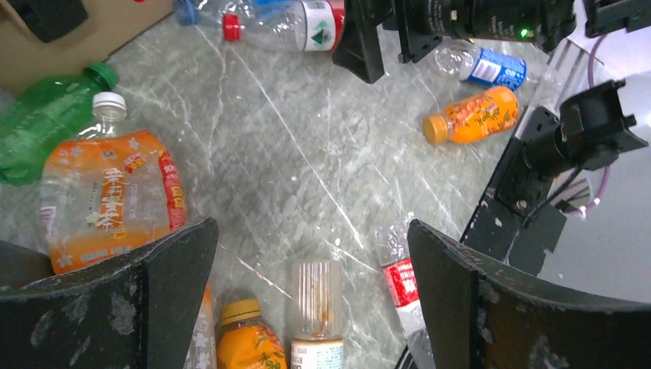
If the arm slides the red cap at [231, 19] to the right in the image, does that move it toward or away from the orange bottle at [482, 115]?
toward
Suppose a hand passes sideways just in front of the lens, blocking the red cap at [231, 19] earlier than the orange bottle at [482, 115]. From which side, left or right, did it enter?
left
